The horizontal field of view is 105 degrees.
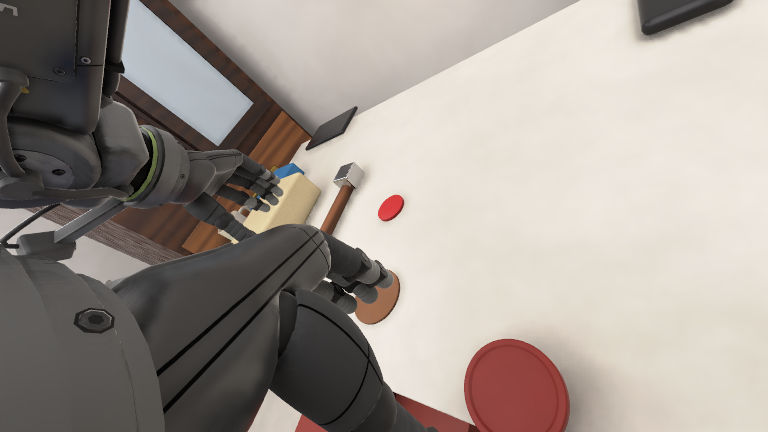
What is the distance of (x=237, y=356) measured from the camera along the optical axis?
54mm

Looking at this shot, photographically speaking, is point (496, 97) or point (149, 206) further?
point (496, 97)

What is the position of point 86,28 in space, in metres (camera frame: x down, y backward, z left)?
(-0.083, -0.132, 0.132)

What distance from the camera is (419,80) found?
1.015m

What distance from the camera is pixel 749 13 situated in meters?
0.345

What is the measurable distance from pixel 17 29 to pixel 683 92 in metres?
0.546

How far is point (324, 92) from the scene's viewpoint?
120.5cm

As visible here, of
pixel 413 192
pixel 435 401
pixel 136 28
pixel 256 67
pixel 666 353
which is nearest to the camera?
pixel 666 353

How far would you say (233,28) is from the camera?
109.2cm

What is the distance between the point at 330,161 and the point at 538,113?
630mm

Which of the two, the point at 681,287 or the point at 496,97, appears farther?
the point at 496,97

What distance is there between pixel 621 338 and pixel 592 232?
0.360 feet

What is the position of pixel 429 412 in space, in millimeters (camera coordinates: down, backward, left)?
(379, -569, -88)

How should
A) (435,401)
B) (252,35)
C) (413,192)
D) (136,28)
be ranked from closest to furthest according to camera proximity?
(435,401), (413,192), (136,28), (252,35)

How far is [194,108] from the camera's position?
1.008 m

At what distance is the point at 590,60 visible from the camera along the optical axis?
1.529 feet

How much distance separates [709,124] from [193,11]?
4.782ft

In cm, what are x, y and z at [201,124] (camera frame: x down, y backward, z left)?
(-31.5, -101.8, 62.9)

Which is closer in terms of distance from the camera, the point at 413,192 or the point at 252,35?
the point at 413,192

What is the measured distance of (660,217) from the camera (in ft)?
0.933

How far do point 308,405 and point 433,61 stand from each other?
103.9 cm

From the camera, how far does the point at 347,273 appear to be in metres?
0.141

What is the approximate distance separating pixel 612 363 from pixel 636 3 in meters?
0.560
